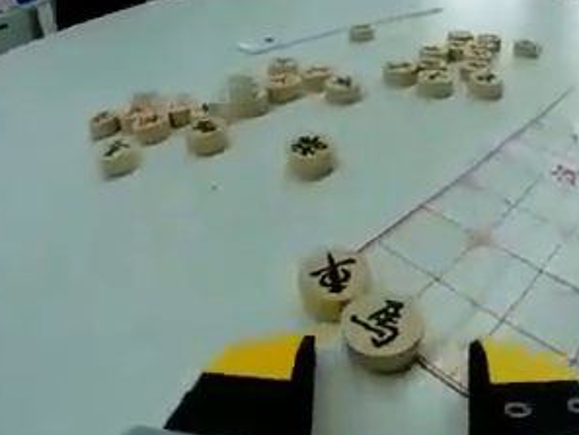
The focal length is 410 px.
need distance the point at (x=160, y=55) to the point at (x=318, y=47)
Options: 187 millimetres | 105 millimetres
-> 187 millimetres
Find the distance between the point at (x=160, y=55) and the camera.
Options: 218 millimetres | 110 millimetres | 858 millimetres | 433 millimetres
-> 433 millimetres
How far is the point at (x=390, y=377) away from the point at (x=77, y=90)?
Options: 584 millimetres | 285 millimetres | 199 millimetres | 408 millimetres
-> 408 millimetres
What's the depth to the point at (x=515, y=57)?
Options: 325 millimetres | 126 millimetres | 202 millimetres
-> 325 millimetres
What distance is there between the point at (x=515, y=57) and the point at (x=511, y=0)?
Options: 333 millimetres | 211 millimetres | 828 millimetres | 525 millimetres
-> 333 millimetres
